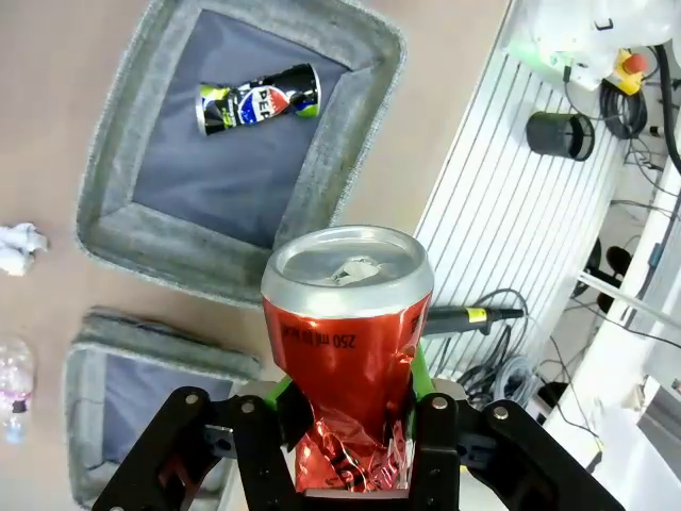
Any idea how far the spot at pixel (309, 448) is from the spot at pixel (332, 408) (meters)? About 0.023 m.
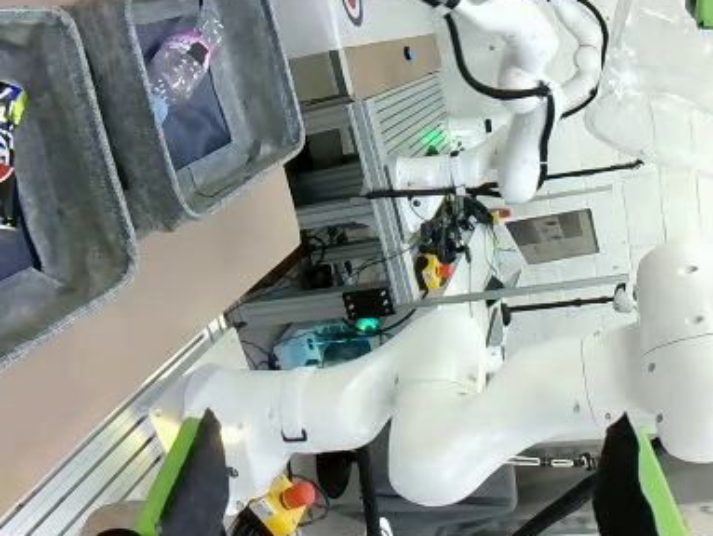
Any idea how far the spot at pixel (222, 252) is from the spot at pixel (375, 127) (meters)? About 1.164 m.
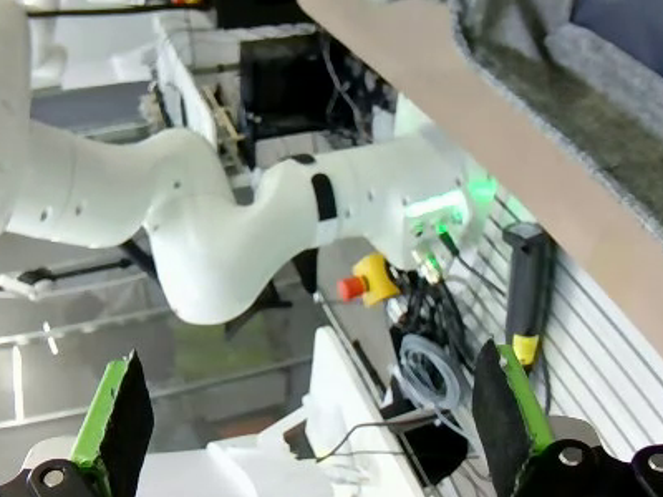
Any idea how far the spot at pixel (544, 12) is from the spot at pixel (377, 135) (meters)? About 2.180 m.
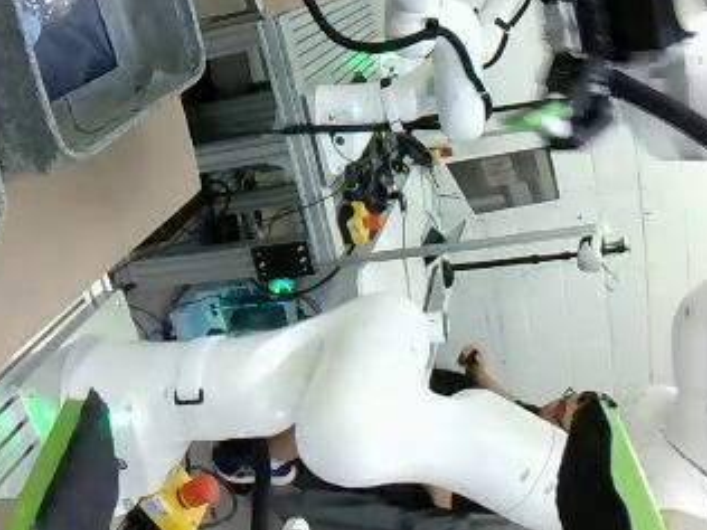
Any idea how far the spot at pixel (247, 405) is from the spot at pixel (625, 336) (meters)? About 3.347 m.
